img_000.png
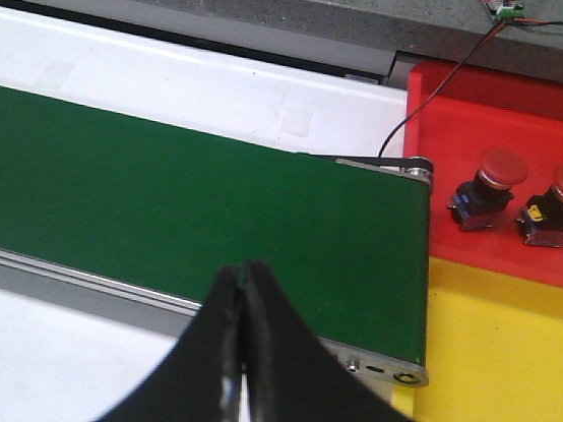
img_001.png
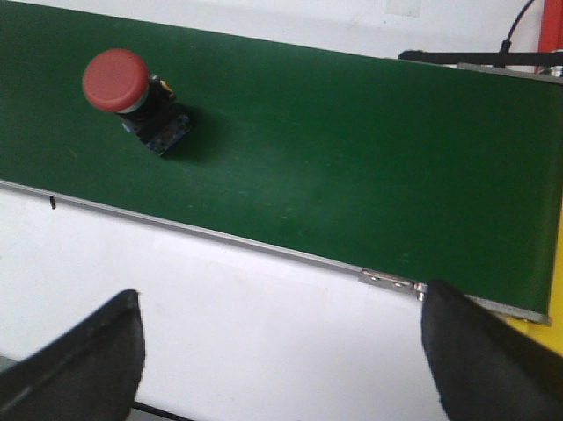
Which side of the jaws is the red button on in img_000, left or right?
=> Right
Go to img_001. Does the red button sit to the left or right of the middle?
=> Left
